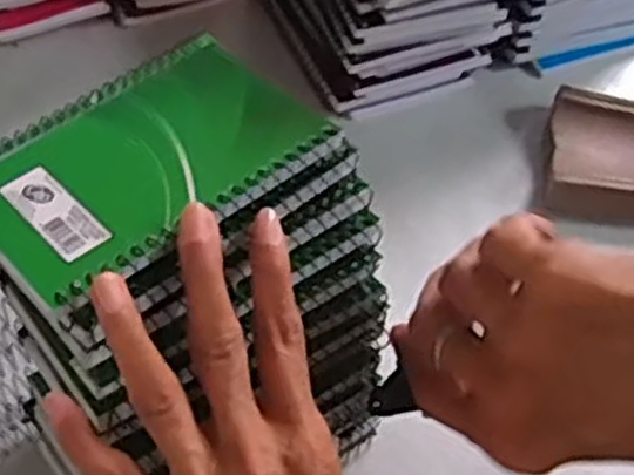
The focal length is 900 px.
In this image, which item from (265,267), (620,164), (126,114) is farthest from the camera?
(620,164)

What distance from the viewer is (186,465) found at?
0.968ft

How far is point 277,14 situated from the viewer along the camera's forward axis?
2.031 ft

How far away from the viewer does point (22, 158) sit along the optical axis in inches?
13.40

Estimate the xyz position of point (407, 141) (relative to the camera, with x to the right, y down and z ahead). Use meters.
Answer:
(0.051, -0.056, 0.550)

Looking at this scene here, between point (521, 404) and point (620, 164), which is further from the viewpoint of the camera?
point (620, 164)

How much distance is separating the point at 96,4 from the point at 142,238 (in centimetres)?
36.3

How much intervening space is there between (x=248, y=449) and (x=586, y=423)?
0.343 feet

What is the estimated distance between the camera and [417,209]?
0.515m

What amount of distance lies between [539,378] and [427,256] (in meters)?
0.215

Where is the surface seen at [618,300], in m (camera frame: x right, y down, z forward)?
(0.085, 0.019, 0.277)

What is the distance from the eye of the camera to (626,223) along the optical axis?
0.508m

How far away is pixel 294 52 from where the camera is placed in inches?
23.70

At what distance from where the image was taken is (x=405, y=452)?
0.420m

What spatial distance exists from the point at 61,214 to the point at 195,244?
0.055m

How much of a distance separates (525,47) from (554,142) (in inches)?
3.20

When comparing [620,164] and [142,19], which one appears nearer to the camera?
[620,164]

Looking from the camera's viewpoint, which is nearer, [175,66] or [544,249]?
[544,249]

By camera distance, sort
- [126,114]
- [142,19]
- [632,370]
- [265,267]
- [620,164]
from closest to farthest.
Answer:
[632,370] → [265,267] → [126,114] → [620,164] → [142,19]

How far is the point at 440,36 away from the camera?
54.0 centimetres

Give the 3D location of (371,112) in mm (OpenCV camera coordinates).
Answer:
(31, -75, 565)

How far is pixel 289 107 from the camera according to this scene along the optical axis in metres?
0.365

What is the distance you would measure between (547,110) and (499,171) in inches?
2.32
